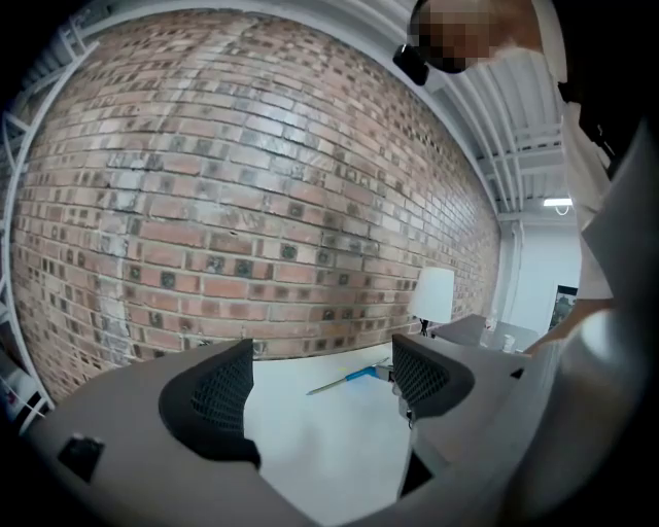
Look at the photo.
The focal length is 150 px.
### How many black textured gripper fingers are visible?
There are two black textured gripper fingers.

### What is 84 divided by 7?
84 divided by 7 is 12.

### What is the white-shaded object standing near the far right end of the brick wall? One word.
Lamp

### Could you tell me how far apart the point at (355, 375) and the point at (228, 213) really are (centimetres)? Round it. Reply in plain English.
About 58 centimeters.

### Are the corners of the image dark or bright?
The corners of the image are dark.

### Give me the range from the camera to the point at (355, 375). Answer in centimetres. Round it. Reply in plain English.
I'd estimate 40 centimeters.

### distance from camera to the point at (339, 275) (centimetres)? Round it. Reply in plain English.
The depth is 51 centimeters.

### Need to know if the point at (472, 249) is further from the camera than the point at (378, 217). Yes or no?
Yes

